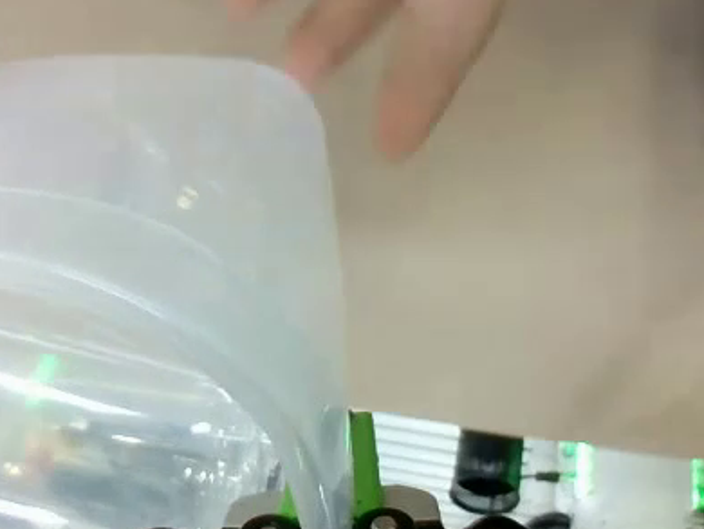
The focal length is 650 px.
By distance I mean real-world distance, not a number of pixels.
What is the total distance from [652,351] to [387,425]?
0.425m

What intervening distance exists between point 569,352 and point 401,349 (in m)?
0.128

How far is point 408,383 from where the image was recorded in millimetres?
524

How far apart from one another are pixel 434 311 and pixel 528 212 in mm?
109

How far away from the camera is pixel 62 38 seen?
0.390m

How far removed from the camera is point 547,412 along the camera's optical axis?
51.0 centimetres

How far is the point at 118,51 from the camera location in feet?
1.279

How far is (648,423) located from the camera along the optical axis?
1.613 ft

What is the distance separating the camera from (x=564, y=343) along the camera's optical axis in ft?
1.511

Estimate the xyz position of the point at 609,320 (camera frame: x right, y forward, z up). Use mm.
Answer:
(182, 438, -37)

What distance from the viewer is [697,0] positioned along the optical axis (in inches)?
11.56

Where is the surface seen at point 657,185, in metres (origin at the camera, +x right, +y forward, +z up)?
(0.185, 0.366, 0.050)

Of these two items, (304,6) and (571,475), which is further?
(571,475)

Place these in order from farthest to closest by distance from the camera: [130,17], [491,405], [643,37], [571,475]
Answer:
[571,475] → [491,405] → [130,17] → [643,37]

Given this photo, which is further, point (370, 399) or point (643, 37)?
point (370, 399)

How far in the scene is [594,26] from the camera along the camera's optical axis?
0.318 metres

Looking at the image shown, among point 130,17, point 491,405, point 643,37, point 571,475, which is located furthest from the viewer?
point 571,475

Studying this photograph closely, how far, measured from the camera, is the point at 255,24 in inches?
14.18

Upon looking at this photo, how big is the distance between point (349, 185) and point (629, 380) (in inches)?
10.20

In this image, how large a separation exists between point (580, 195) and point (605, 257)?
0.166ft

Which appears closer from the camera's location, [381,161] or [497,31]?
[497,31]

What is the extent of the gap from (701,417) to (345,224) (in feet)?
1.076

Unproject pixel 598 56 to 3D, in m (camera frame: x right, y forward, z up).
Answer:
(0.134, 0.328, 0.114)
